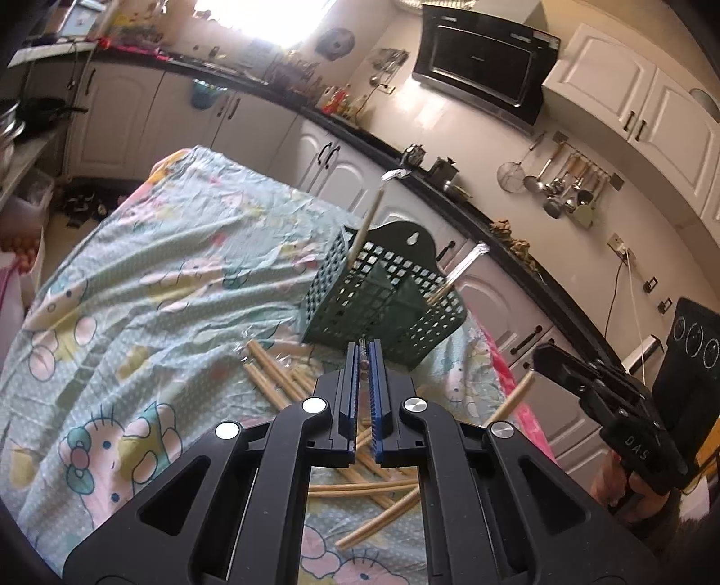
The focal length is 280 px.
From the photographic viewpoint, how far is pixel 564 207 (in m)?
1.018

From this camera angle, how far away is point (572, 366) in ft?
0.413

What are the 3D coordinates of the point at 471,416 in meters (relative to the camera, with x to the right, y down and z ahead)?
(0.168, 0.195, 0.361)

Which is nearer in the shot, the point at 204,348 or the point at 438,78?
the point at 204,348

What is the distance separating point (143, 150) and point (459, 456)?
156.4 centimetres

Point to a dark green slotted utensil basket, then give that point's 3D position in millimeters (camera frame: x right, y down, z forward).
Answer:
[383, 311], at (25, 26, 299)

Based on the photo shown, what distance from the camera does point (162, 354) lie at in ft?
0.625

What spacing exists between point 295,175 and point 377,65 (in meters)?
1.228

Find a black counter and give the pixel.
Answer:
[474,213]

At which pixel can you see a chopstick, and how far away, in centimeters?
[513,398], 13.8 centimeters

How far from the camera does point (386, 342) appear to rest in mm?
337

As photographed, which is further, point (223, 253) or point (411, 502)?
point (223, 253)

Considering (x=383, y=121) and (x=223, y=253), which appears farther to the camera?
(x=383, y=121)

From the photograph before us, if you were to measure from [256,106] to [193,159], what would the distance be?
39.08 inches

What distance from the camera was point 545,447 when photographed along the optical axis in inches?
15.73

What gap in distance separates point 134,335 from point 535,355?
312 millimetres

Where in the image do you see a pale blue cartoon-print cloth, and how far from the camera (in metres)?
[149,288], 0.226 metres

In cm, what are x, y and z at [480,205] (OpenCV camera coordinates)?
(62.8, -42.0, 130.3)

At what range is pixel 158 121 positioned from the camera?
34.59 inches

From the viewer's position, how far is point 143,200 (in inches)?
12.03

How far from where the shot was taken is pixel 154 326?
0.204m
